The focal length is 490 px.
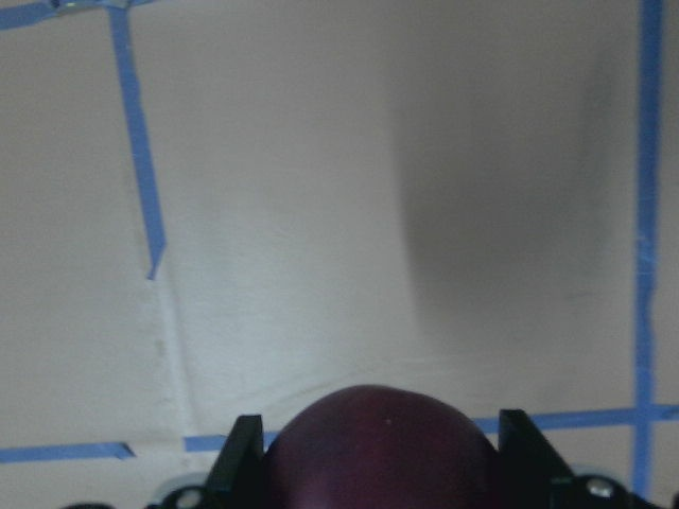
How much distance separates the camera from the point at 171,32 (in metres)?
0.237

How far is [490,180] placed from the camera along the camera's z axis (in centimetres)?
23.9

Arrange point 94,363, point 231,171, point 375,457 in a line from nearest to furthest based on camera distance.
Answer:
point 375,457
point 231,171
point 94,363

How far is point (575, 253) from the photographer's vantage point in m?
0.243

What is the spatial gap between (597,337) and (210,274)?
0.663 ft

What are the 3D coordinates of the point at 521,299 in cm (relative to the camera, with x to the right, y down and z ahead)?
(9.1, 2.3, 25.0)

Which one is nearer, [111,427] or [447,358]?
[447,358]

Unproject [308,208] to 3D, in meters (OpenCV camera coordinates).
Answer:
(-0.017, -0.023, 0.249)

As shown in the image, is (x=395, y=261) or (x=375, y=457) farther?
(x=395, y=261)

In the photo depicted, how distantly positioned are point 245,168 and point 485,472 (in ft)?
0.585

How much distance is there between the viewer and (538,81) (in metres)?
0.228

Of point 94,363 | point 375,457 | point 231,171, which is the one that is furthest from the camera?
point 94,363

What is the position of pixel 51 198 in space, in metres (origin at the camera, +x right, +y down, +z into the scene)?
(-0.153, -0.029, 0.259)

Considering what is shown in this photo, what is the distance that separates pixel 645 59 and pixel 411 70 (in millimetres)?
106

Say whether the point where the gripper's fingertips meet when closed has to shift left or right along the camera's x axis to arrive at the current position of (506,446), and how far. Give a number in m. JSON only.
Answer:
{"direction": "right", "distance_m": 0.034}

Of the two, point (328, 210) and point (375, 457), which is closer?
point (375, 457)

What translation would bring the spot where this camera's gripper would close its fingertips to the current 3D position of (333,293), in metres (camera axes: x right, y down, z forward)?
(-0.016, -0.037, 0.097)

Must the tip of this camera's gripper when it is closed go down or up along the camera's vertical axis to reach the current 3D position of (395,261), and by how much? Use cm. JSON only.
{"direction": "up", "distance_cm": 5.4}

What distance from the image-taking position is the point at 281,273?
0.257 metres

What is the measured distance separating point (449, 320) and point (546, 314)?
0.160 feet

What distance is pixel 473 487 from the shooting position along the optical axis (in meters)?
0.128

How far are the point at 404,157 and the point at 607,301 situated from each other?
125mm

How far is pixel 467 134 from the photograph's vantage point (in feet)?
0.772

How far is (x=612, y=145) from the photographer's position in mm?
231

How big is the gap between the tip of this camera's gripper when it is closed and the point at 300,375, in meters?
0.114

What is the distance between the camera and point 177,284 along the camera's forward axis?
26.3cm

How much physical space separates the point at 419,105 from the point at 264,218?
94 mm
